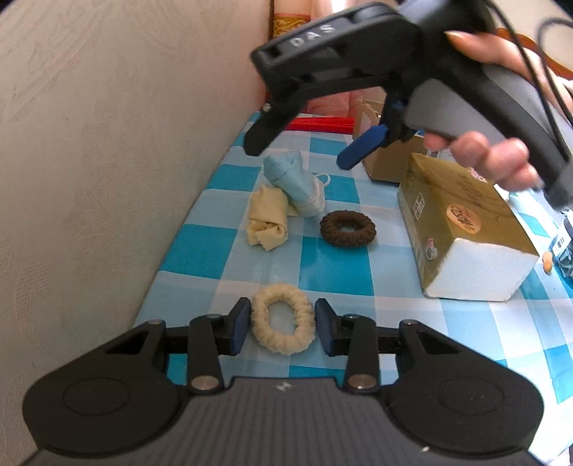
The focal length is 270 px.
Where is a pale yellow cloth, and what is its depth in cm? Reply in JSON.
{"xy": [268, 219], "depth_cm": 20.2}
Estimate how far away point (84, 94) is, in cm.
8.4
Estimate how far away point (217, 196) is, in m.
0.26
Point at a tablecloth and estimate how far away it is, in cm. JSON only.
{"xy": [330, 265], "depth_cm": 20.1}
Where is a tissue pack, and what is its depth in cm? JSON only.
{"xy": [462, 229], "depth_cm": 14.7}
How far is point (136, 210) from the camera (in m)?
0.15
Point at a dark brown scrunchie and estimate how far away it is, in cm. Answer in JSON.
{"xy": [347, 228], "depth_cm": 23.1}
